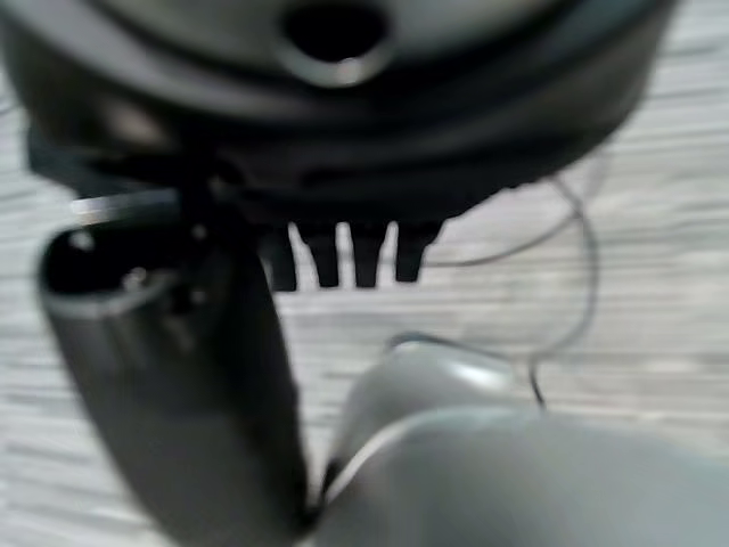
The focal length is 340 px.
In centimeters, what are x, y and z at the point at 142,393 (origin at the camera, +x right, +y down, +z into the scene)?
(-4.3, 2.2, 6.8)

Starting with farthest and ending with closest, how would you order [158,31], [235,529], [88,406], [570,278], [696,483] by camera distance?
[570,278] → [696,483] → [235,529] → [88,406] → [158,31]

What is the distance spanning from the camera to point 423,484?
141 mm

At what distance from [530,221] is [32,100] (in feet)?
1.977

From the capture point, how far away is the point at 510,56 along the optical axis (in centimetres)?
4.0

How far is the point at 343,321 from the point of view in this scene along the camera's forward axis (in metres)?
0.616

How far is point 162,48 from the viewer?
0.140 feet

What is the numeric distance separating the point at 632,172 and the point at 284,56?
645 mm

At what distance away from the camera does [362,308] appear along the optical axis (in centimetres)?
60.9

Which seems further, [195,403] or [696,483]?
[696,483]

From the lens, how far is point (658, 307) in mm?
502

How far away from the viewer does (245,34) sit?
41 mm

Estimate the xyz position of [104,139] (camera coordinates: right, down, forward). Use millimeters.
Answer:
(-41, -23, 55)

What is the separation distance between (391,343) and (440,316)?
0.096 metres

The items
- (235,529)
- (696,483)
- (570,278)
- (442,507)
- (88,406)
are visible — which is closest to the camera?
(88,406)

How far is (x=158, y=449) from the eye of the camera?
0.078m

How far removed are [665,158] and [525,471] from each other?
58.5cm

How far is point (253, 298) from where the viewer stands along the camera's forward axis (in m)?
0.078

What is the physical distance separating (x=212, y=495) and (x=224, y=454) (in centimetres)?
1.6

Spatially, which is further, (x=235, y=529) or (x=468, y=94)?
(x=235, y=529)

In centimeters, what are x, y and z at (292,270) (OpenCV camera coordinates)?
(-2.8, -0.6, 14.0)

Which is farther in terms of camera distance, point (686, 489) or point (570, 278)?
point (570, 278)

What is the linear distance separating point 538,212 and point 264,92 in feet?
1.949
